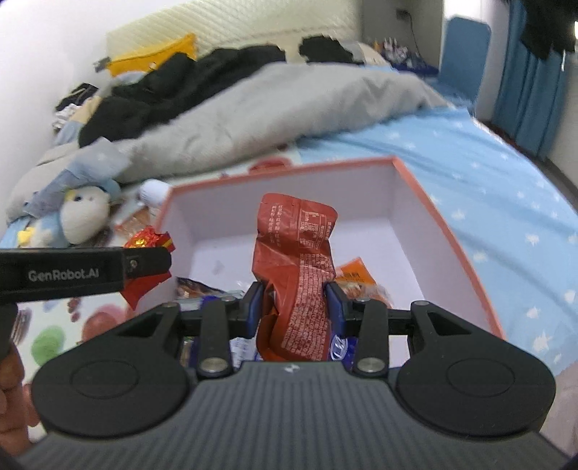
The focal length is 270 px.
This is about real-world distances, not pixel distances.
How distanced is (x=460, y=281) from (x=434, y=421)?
0.801ft

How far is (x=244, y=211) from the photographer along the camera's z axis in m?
0.40

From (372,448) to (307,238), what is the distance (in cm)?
13.3

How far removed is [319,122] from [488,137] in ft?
1.75

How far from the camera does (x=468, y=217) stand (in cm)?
40.7

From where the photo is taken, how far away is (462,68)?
1.20 m

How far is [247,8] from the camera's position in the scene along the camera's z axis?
4.361 feet

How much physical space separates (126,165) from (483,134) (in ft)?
3.21

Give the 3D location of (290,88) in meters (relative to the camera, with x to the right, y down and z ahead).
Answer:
(-0.006, -0.364, 0.660)

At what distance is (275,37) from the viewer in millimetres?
1493

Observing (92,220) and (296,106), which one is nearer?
(92,220)

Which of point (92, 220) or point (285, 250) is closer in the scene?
point (285, 250)

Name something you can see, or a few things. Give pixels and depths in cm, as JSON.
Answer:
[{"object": "dark-red pouch", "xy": [297, 267], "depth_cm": 15.3}]

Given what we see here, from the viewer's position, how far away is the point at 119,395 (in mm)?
39

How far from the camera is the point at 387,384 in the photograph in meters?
0.05

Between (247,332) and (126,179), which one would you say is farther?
(126,179)

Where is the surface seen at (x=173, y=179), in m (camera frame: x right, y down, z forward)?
(-0.279, -0.104, 0.581)

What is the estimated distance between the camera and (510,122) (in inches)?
61.24
